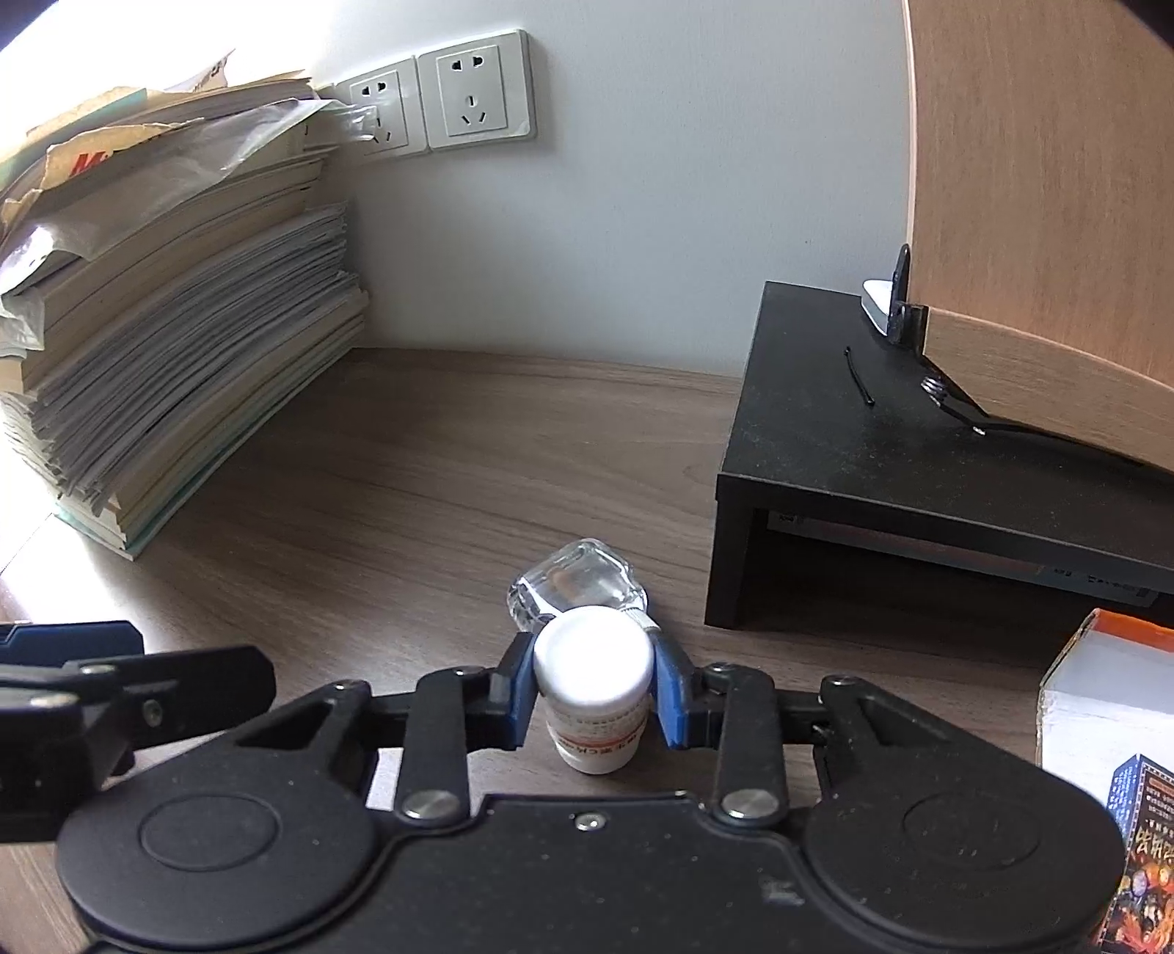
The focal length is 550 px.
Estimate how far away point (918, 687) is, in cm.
17.7
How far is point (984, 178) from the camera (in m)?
0.13
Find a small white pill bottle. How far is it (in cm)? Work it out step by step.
Pixel: (593, 654)
Opposite edges: (540, 690), (649, 690)
Span in the image = 649 - 540 = 109 px
Actual span: about 2.4 cm
Depth = focal length * actual span / span in the image = 550 * 2.4 / 109 = 12.1 cm
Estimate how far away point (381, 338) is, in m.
0.46
